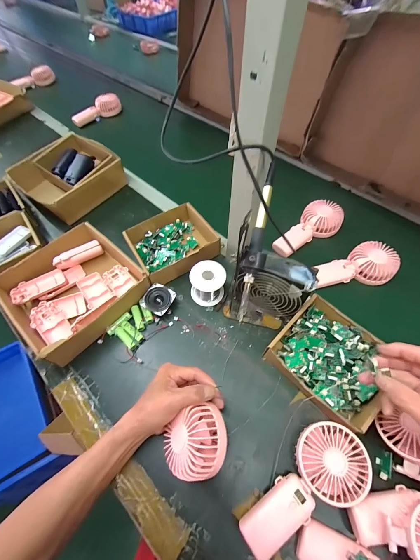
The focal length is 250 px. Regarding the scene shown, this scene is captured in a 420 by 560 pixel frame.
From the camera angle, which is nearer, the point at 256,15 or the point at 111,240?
the point at 256,15

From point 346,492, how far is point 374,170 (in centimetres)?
70.7

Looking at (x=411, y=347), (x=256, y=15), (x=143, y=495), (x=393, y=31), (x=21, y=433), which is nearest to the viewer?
(x=256, y=15)

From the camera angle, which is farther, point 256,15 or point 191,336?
point 191,336

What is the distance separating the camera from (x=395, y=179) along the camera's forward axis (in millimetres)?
639

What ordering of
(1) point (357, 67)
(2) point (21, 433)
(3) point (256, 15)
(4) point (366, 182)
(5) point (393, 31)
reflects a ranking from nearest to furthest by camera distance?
(3) point (256, 15) < (5) point (393, 31) < (1) point (357, 67) < (4) point (366, 182) < (2) point (21, 433)

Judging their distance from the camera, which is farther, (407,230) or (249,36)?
(407,230)

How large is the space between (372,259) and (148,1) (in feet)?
5.58

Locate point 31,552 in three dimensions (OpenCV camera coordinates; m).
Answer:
(-0.201, 0.307, 0.273)

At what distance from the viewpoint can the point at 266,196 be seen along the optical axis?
33.2cm

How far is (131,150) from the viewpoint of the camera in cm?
96.0

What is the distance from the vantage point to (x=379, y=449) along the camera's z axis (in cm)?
35.1

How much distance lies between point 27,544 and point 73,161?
70.2cm

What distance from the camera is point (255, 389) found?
40.6cm

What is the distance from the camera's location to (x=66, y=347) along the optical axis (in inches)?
15.44

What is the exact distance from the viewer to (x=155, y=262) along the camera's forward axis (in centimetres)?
51.2

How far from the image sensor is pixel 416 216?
1.934 feet

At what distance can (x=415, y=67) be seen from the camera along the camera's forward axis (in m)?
0.50

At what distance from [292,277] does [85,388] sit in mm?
376

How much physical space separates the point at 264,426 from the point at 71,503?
0.880 ft

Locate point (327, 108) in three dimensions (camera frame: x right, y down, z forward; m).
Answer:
(0.295, -0.430, 0.629)

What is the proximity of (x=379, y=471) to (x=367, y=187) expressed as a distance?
60.2cm

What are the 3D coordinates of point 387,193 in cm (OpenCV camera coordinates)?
(43.6, -21.3, 61.6)
